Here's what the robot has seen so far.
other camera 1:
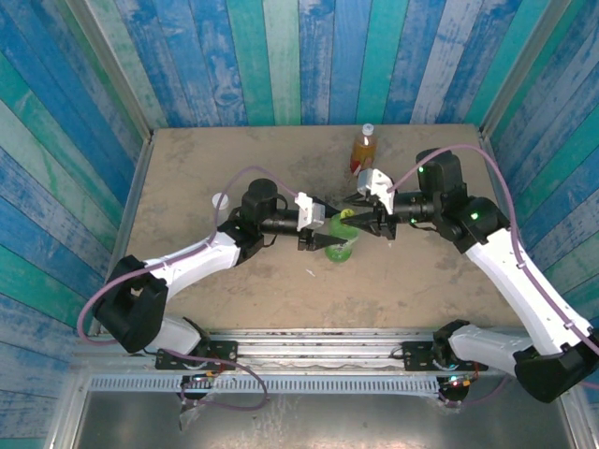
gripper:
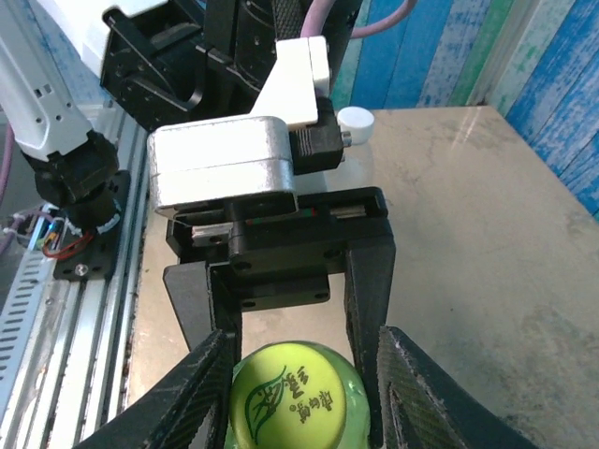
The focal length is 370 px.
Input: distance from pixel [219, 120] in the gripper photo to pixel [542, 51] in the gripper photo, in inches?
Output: Just about 32.1 in.
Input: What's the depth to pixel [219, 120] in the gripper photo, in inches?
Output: That's 4.1 in.
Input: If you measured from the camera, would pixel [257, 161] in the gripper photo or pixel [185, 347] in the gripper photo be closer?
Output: Pixel [257, 161] in the gripper photo.
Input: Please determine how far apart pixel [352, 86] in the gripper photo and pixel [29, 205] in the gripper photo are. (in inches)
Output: About 24.7 in apart.
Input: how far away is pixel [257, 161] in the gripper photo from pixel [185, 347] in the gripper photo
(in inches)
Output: Estimated: 14.6 in.
